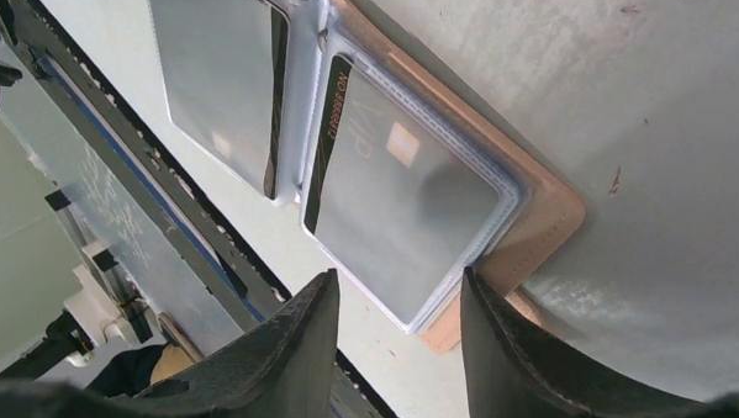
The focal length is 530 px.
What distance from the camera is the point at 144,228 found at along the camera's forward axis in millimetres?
477

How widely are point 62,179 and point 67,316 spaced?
1.329ft

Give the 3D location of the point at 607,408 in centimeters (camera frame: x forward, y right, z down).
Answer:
(6.0, 2.8, 2.4)

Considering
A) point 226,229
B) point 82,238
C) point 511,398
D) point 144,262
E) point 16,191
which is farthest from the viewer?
point 16,191

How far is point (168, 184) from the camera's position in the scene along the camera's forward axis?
1.157 feet

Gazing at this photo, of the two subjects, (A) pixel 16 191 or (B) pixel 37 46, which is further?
(A) pixel 16 191

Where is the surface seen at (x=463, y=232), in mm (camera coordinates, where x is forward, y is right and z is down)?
(132, 24, 6)

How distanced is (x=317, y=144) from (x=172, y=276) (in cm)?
40.2

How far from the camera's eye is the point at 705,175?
88 millimetres

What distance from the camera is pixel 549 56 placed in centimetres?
9.9

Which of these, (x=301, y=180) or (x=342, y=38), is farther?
(x=301, y=180)

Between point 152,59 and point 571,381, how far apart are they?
9.56 inches

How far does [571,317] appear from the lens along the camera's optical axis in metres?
0.134

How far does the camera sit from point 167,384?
7.6 centimetres

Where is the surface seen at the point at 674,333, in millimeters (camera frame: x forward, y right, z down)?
(111, 67, 27)

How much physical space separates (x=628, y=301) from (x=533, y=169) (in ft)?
0.122

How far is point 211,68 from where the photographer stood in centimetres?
17.0

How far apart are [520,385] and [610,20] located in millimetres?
61

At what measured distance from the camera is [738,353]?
0.333 feet

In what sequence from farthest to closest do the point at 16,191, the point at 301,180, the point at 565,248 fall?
the point at 16,191
the point at 301,180
the point at 565,248

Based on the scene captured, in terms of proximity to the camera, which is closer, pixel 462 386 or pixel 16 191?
pixel 462 386

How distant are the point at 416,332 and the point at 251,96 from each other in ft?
0.316

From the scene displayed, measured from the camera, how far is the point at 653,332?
116 millimetres
